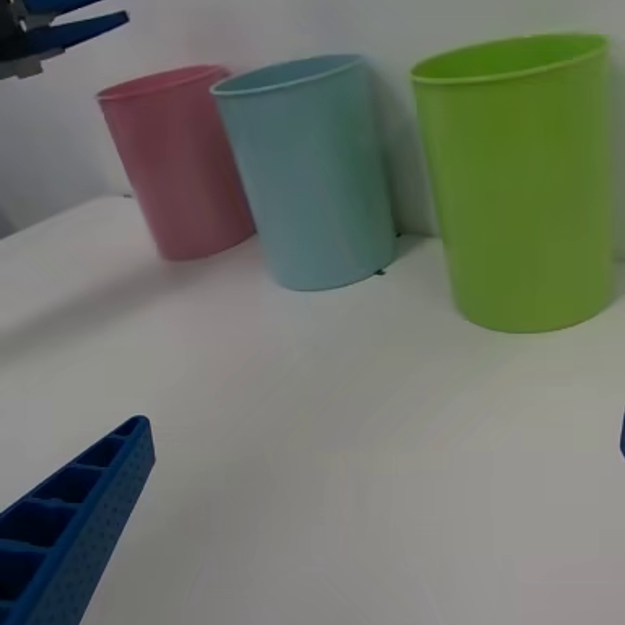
Q1. Would a gripper entering from the left border of the photo reach the pink bin at (171, 142) sooner than one entering from the right border?
A1. Yes

Q2. If one sentence says the pink bin at (171, 142) is not left of centre and another says the pink bin at (171, 142) is not right of centre, which sentence is wrong, the first or the second?
A2. The first

